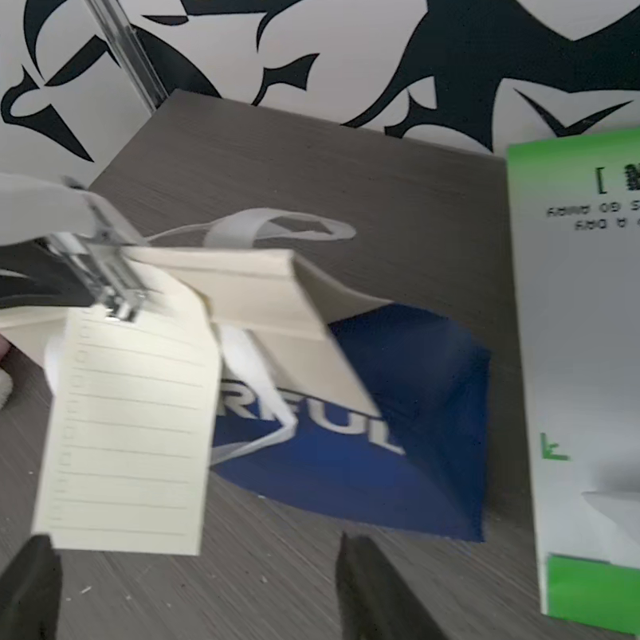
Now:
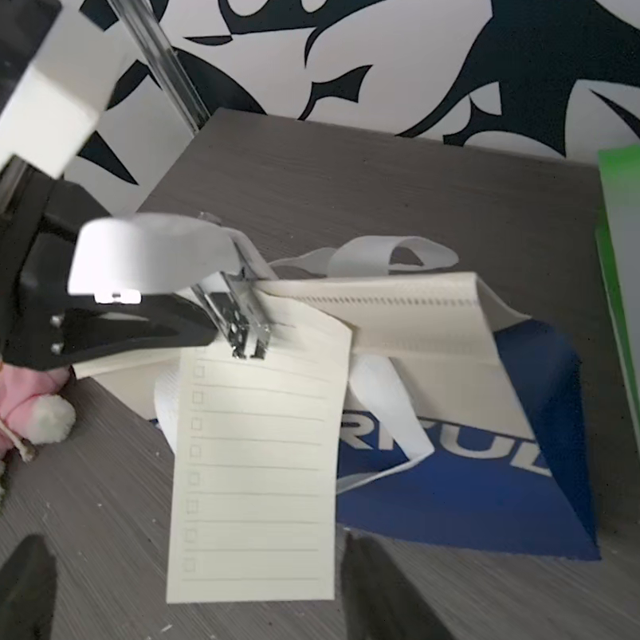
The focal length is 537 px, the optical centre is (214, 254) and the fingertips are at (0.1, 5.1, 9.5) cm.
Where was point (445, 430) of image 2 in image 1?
[311, 404]
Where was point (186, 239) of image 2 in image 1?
[17, 196]
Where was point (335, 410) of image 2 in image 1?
[210, 378]
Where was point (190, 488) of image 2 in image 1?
[65, 442]
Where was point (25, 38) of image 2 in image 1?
out of view
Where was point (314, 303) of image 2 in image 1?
[169, 270]
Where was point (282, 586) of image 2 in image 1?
[151, 540]
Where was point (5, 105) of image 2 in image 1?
out of view
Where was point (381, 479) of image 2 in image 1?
[263, 449]
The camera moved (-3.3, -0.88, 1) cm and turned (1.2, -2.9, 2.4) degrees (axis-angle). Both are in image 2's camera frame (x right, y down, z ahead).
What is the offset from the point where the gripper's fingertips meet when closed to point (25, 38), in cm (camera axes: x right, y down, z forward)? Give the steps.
In image 1: out of view, so can't triangulate
Depth ≈ 12.8 cm
Right of the camera ≈ -4.5 cm
Down from the camera ≈ -4.8 cm
Offset = (right, down, depth) - fingertips = (-4.5, -4.8, 12.8) - (0.1, 5.1, 9.5) = (-4.6, -9.9, 3.3) cm
Between the fingers? no
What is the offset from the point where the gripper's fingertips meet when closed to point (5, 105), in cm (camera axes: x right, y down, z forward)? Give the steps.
In image 1: out of view, so can't triangulate
Depth ≈ 13.2 cm
Right of the camera ≈ -5.1 cm
Down from the camera ≈ -3.4 cm
Offset = (right, down, depth) - fingertips = (-5.1, -3.4, 13.2) - (0.1, 5.1, 9.5) = (-5.2, -8.5, 3.7) cm
Between the fingers? no
